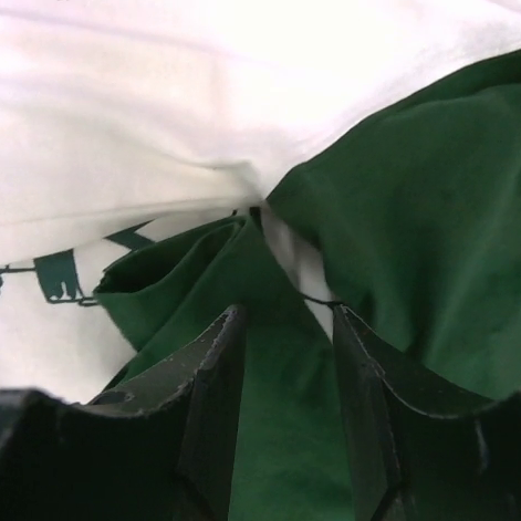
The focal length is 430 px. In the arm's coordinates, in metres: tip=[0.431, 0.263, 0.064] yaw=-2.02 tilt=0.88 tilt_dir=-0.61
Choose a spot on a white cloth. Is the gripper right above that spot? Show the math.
White cloth: at (96, 112)
Where the gripper would land: (280, 311)
Offset right in the image ≈ -0.071 m
Offset up in the image ≈ 0.080 m
Image right, in the arm's axes = (cos(yaw), sin(yaw)) = (cos(-2.02), sin(-2.02)) = (-0.434, -0.901)
Image up, in the arm's axes = (-sin(yaw), cos(yaw)) = (0.901, -0.434)
Move = offset right · image right + offset up · image up = -0.071 · (-0.434, -0.901) + 0.080 · (0.901, -0.434) = (0.103, 0.029) m
Goal = tip + move = (0.431, 0.263) + (0.103, 0.029) = (0.534, 0.292) m
Length of the move = √(0.103² + 0.029²) = 0.107 m
Lined up (within 0.02 m)? 0.107 ≥ 0.02, so no
